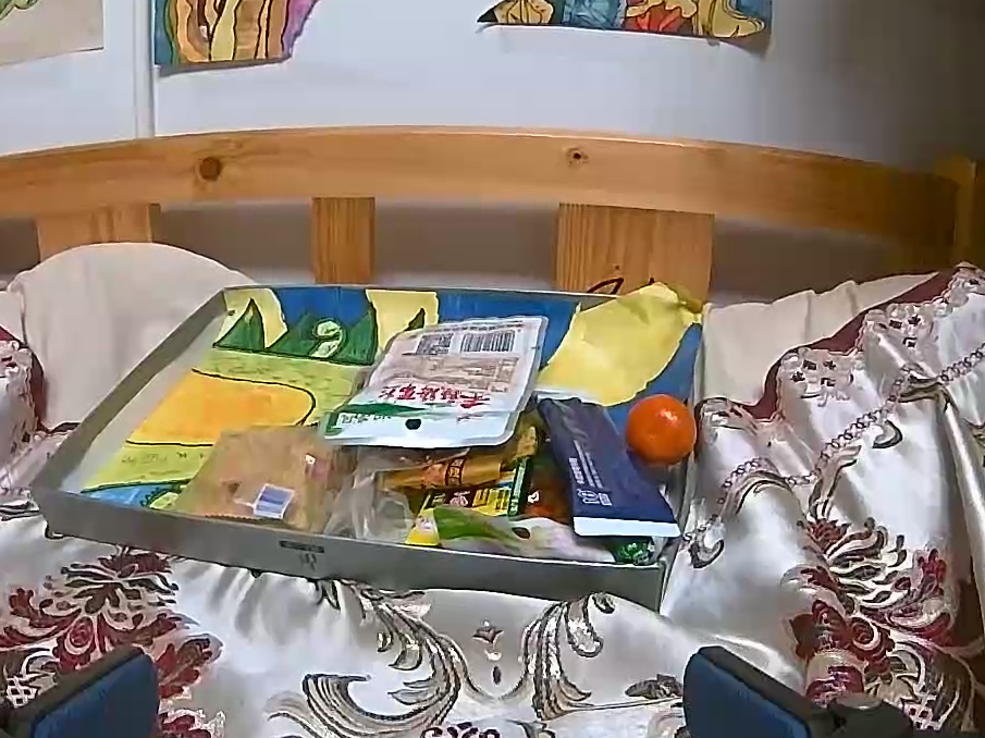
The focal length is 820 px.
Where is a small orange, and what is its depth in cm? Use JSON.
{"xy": [663, 428], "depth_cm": 36.9}
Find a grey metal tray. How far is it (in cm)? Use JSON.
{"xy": [148, 519], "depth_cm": 41.2}
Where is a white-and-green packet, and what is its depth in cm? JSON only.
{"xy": [452, 383], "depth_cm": 43.2}
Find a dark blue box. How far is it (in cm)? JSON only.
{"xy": [603, 464], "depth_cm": 36.9}
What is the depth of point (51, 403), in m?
0.553
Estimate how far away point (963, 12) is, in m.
0.495
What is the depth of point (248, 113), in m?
0.645
